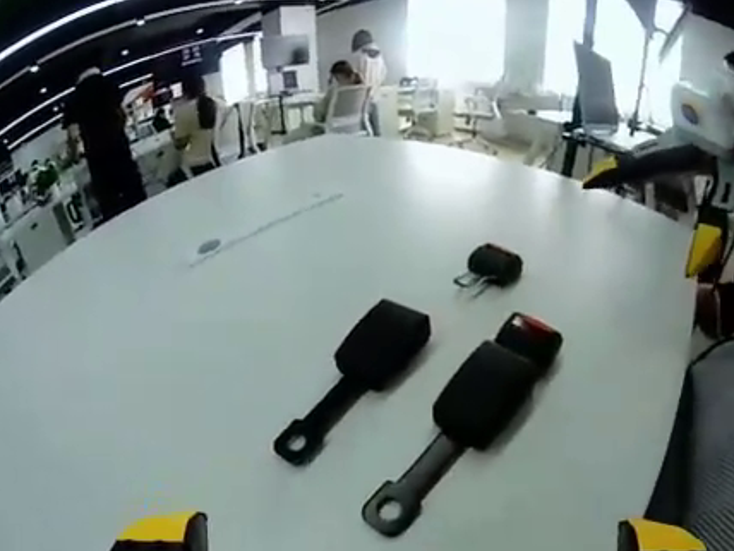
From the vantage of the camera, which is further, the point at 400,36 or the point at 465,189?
the point at 400,36

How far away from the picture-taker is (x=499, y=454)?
211 mm

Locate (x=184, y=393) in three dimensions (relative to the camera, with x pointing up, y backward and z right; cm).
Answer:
(-9.3, -27.3, -15.9)

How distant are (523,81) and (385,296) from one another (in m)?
4.403

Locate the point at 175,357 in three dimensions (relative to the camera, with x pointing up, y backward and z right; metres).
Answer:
(-0.070, -0.311, -0.186)

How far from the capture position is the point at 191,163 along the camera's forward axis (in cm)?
212.0

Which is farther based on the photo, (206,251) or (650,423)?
(206,251)

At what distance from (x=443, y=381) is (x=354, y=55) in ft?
12.507

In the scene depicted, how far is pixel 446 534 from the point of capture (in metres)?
0.169

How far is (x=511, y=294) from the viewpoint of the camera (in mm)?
357

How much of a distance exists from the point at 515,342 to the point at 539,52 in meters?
4.518

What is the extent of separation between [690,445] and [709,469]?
0.038 metres

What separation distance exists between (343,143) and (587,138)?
2.140 feet

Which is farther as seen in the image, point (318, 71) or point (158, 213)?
point (318, 71)

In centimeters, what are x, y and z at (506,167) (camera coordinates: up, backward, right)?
(25.0, -74.5, 29.8)

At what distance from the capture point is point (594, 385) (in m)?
0.249

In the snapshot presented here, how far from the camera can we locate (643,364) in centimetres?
26.0

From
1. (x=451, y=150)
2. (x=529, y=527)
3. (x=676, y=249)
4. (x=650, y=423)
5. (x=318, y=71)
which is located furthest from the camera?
(x=318, y=71)

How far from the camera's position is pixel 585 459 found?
0.196m

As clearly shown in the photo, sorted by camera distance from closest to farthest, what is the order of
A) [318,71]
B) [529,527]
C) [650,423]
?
[529,527] → [650,423] → [318,71]

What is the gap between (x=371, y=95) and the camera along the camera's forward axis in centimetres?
297.7

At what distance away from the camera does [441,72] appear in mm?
4066

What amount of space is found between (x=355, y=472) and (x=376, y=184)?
1.753ft
